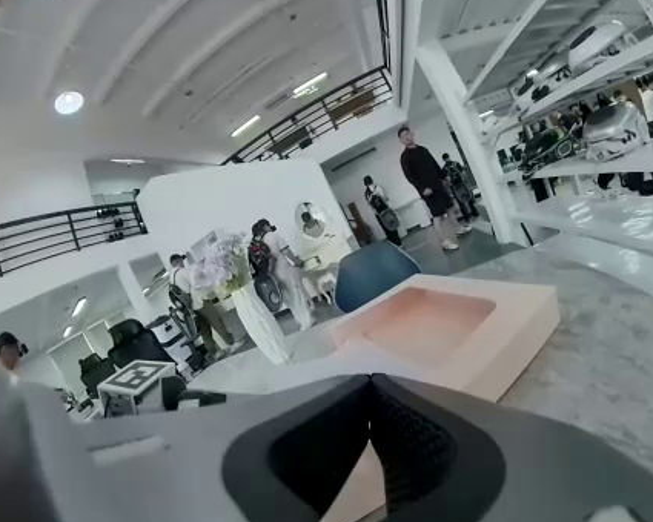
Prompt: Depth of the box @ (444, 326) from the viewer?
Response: The box @ (444, 326) sits about 0.33 metres away.

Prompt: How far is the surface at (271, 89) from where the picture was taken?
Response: I'd say 6.43 metres.

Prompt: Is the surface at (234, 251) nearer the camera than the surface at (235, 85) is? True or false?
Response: True.

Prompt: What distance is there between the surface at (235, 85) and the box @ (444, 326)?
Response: Around 7.68 metres.

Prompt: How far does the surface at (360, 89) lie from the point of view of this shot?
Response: Around 4.40 metres.

